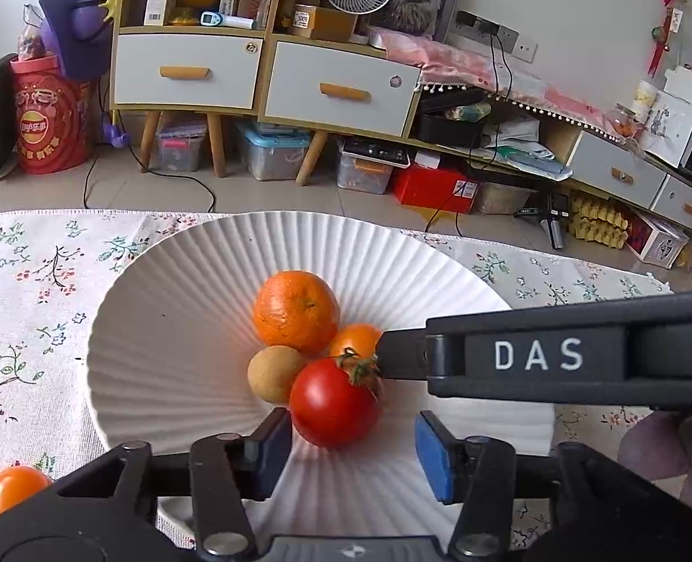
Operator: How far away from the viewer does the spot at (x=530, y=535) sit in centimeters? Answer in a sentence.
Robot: The camera is separated from the spot at (x=530, y=535) by 15.9 centimeters.
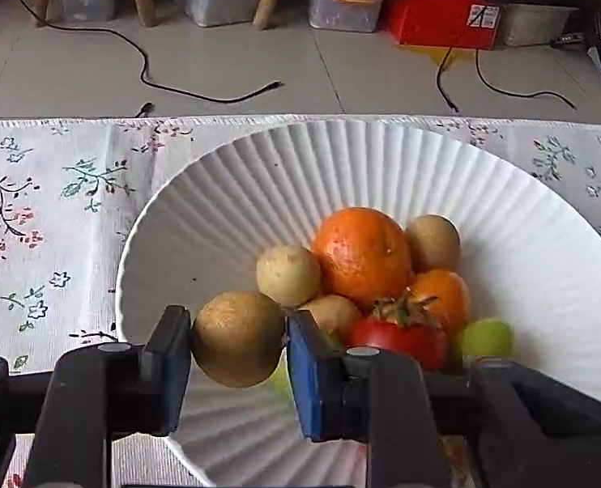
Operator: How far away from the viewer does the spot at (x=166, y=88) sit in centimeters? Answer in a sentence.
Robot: The camera is separated from the spot at (x=166, y=88) by 95.9 centimeters.
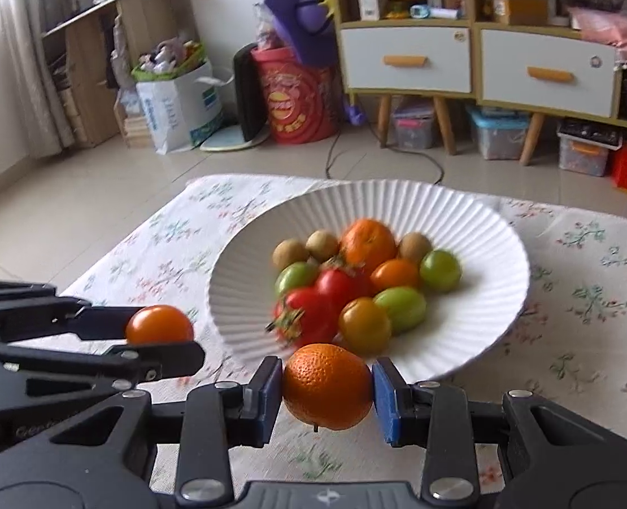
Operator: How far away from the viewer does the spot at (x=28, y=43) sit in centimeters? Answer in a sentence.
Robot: The camera is separated from the spot at (x=28, y=43) by 155.7 centimeters.
